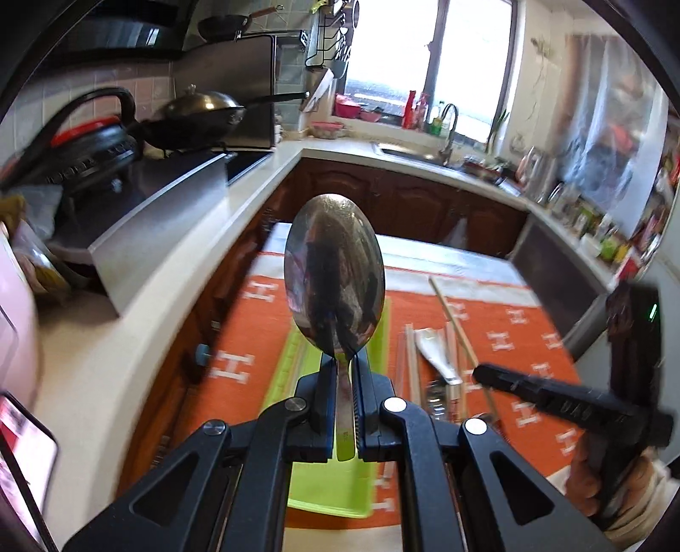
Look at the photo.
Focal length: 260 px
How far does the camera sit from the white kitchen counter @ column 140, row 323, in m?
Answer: 0.218
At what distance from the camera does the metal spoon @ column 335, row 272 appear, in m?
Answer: 0.087
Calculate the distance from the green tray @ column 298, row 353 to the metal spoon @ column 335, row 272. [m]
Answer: 0.269
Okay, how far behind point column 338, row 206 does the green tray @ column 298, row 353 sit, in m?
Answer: 0.247
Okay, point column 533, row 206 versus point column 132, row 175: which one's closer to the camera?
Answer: point column 132, row 175
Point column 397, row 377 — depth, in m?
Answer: 0.336
